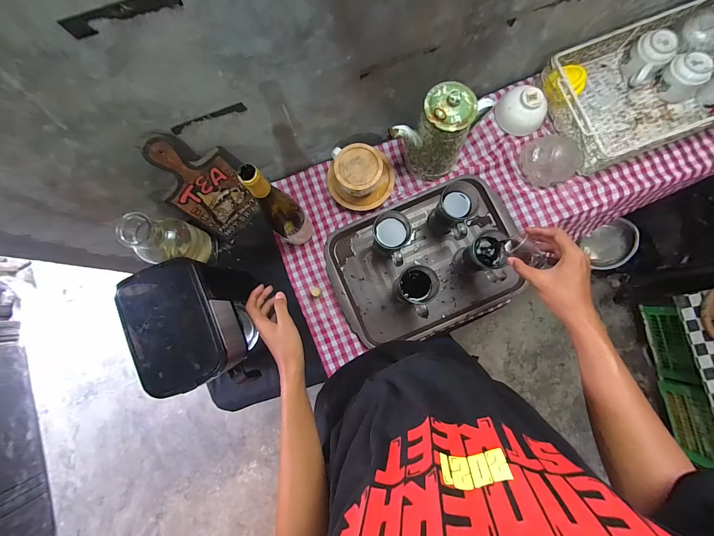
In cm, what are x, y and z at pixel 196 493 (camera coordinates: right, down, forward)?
(-70.8, 99.1, 134.6)

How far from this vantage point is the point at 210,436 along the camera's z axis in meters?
1.384

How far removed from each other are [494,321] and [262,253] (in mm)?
1147

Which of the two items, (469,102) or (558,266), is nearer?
(558,266)

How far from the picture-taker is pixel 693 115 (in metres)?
0.700

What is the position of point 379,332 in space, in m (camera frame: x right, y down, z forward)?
(0.052, 0.147, 0.704)

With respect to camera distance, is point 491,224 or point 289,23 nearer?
point 289,23

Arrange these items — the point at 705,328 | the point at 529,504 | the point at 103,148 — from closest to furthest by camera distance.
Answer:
the point at 529,504
the point at 103,148
the point at 705,328

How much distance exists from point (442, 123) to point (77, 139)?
1.931 feet

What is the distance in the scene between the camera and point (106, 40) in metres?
0.345

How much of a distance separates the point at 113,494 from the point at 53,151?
1590 millimetres

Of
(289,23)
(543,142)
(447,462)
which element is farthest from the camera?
(543,142)

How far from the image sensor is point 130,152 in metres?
0.515

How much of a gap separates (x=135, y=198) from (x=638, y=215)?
5.210 ft

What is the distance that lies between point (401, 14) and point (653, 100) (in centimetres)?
66.9

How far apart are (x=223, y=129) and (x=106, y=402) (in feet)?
5.066

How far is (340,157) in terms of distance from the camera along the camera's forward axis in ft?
2.132

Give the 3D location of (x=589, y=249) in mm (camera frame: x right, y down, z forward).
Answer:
(979, -77, 1286)

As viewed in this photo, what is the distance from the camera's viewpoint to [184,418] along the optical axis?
1.400m

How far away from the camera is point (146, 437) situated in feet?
4.541

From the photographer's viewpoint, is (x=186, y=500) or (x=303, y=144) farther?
(x=186, y=500)

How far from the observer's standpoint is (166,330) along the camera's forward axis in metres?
0.465

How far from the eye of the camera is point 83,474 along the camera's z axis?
1.344m
